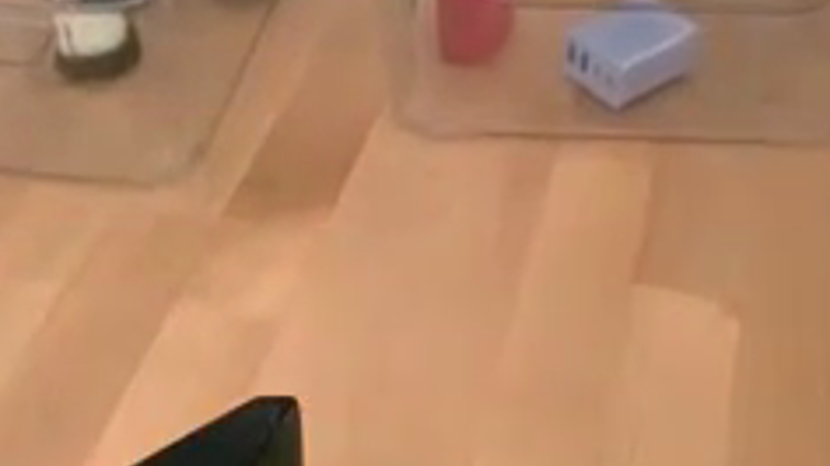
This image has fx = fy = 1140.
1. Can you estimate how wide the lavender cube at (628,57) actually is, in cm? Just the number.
5.7
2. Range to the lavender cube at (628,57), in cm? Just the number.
52.2
